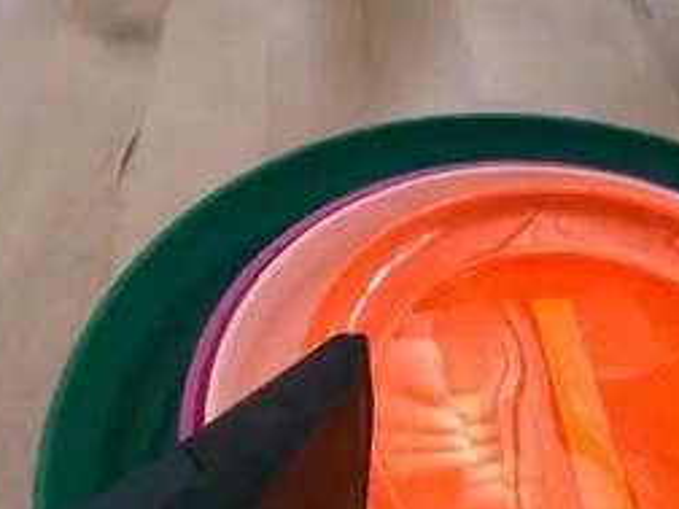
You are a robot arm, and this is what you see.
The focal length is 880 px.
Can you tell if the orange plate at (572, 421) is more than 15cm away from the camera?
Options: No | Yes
Yes
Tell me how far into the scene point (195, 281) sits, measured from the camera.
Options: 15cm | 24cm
24cm
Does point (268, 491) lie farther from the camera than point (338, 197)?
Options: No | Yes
No
